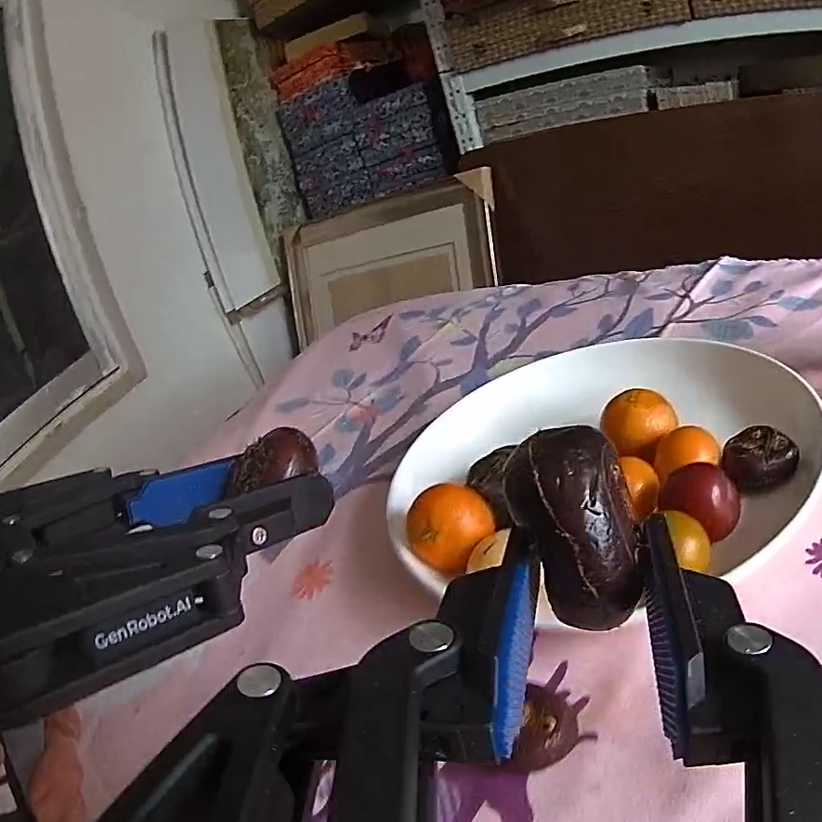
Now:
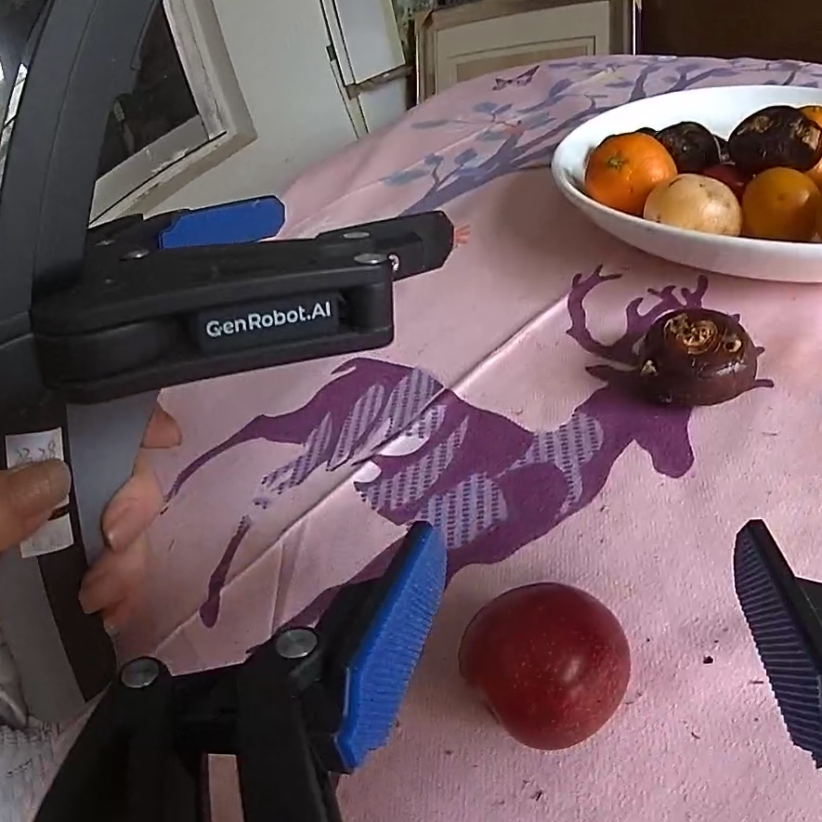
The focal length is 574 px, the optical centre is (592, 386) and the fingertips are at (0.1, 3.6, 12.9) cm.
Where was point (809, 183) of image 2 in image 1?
[612, 529]
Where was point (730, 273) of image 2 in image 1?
[553, 631]
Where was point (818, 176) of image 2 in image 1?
[633, 498]
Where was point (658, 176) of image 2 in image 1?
[475, 533]
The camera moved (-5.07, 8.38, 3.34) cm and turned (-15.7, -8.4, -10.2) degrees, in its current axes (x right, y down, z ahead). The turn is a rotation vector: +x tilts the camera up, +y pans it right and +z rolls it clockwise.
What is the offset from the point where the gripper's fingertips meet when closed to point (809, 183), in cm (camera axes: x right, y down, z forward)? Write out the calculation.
Match in image 1: (612, 529)
Lens distortion: too large to triangulate
Depth: about 22.3 cm
Right of the camera: about 9.3 cm
Down from the camera: about -8.7 cm
From the fingertips = (right, down, depth) - fingertips = (9.3, -8.7, 22.3) - (0.1, 3.6, 12.9) = (9.2, -12.3, 9.4) cm
Between the fingers? no
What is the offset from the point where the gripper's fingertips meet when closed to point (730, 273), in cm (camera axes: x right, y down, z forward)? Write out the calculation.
Match in image 1: (553, 631)
Lens distortion: too large to triangulate
Depth: about 22.7 cm
Right of the camera: about 5.7 cm
Down from the camera: about -4.6 cm
From the fingertips = (right, down, depth) - fingertips = (5.7, -4.6, 22.7) - (0.1, 3.6, 12.9) = (5.6, -8.2, 9.8) cm
Between the fingers? no
